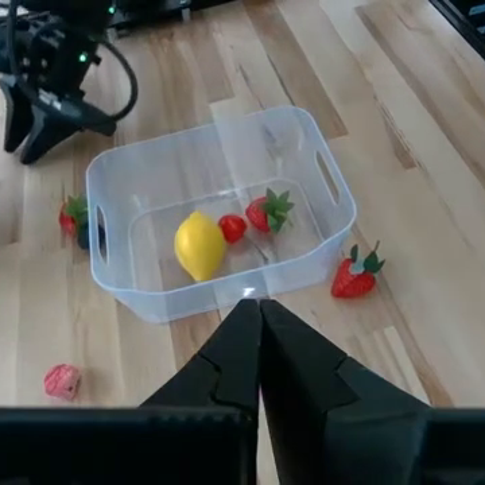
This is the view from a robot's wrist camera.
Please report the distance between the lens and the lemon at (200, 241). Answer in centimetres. About 34.9 centimetres.
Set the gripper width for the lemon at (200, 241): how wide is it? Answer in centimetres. My estimate is 4.6 centimetres.
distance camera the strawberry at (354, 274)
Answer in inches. I'd estimate 13.7 inches.
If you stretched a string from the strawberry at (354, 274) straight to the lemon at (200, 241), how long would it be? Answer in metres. About 0.126 metres.
